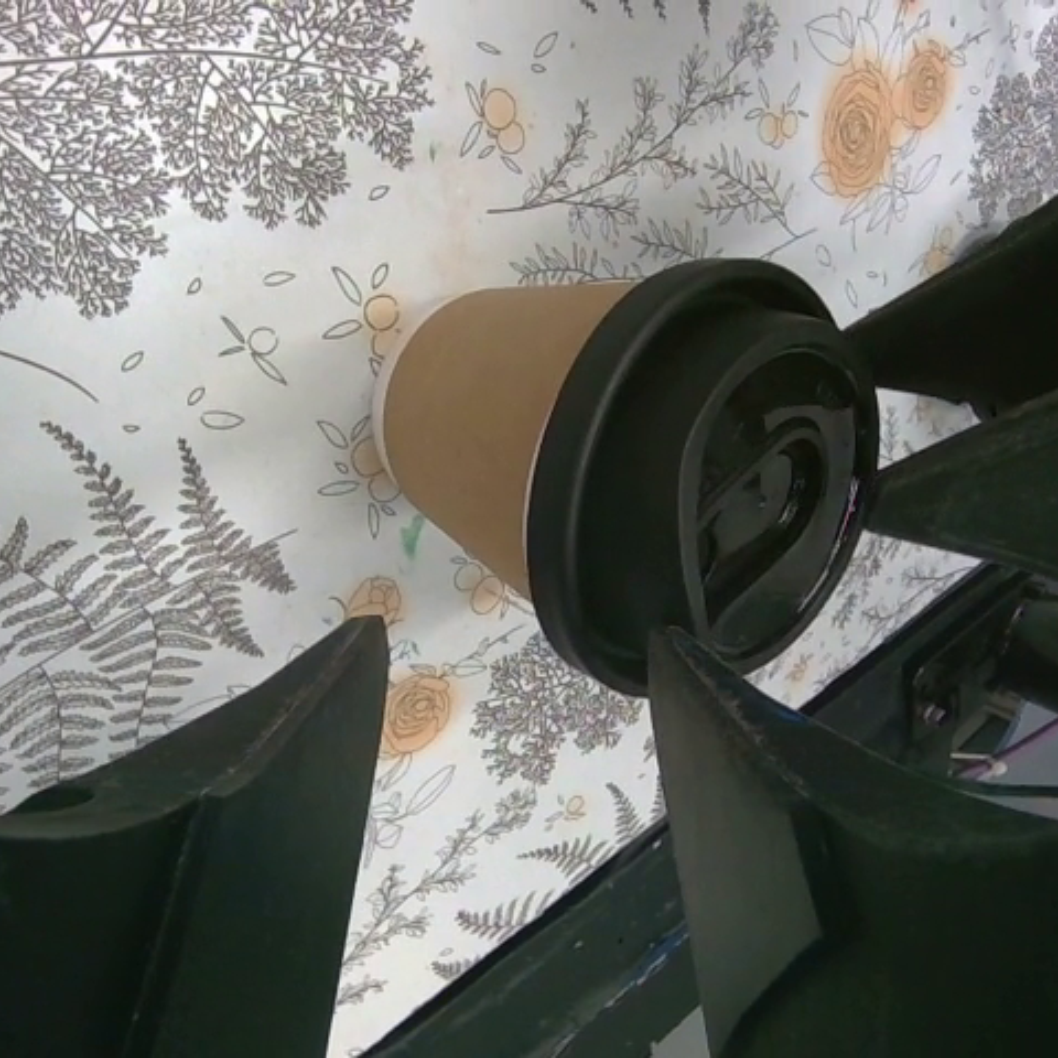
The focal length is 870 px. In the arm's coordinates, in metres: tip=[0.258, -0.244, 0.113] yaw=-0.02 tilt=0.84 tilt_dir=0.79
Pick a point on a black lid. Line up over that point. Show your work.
Black lid: pixel (708, 457)
Spot straight below the gripper: (292, 516)
Gap right in the picture ≈ 0.030 m
Gap up in the picture ≈ 0.031 m
Picture right, in the arm's axes = (cos(yaw), sin(yaw)) = (cos(-0.02), sin(-0.02)) = (1.000, -0.020)
Picture up, in the arm's axes = (-sin(yaw), cos(yaw)) = (0.020, 1.000)
Move = gap right * picture right + gap up * picture up = 0.030 * (1.000, -0.020) + 0.031 * (0.020, 1.000) = (0.031, 0.030) m
New position = tip + move = (0.258, -0.244) + (0.031, 0.030) = (0.289, -0.214) m
Distance to move = sqrt(0.031^2 + 0.030^2) = 0.043 m
Lined up already (within 0.02 m)? 0.043 >= 0.02, so no
